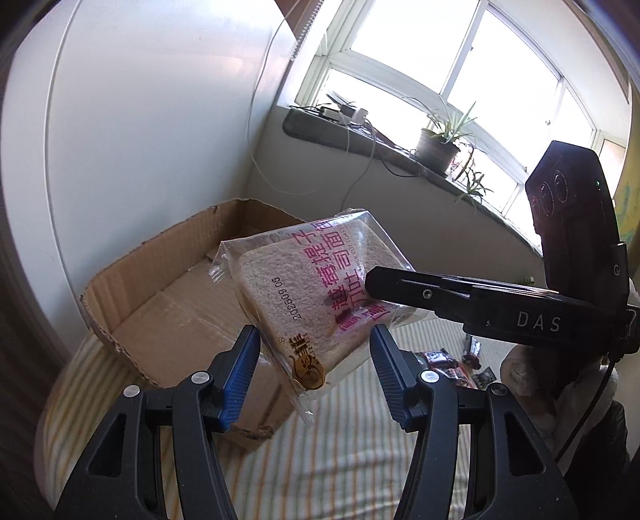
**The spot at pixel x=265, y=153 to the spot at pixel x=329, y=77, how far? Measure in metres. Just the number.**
0.887

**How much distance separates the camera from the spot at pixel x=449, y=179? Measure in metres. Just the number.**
0.678

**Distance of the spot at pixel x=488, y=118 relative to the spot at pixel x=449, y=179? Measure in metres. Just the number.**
1.060

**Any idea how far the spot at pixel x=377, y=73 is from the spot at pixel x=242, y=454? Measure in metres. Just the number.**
1.546

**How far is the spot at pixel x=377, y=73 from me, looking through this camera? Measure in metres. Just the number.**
1.021

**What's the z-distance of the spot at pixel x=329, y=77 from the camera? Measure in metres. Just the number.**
1.081

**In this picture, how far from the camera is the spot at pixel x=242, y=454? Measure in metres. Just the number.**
0.136

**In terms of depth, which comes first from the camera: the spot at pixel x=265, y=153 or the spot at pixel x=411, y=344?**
spot at pixel x=411, y=344

